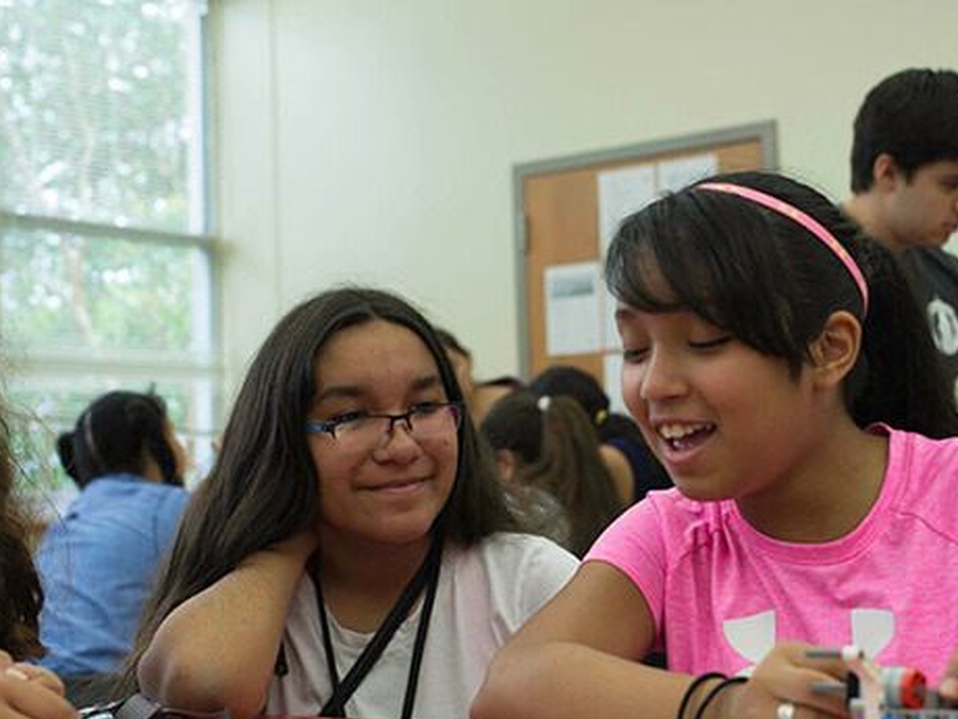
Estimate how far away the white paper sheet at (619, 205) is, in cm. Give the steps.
Edges: (606, 170), (606, 251)
True size ~ 29.5 cm
Apparent size = 251 - 170 = 81 px
Focal length ~ 1640 px
Distance = focal length * true size / apparent size = 1640 * 29.5 / 81 = 597.3 cm
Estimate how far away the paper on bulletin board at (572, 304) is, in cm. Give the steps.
Edges: (576, 263), (576, 355)
True size ~ 34.7 cm
Apparent size = 355 - 263 = 92 px
Distance = focal length * true size / apparent size = 1640 * 34.7 / 92 = 618.6 cm
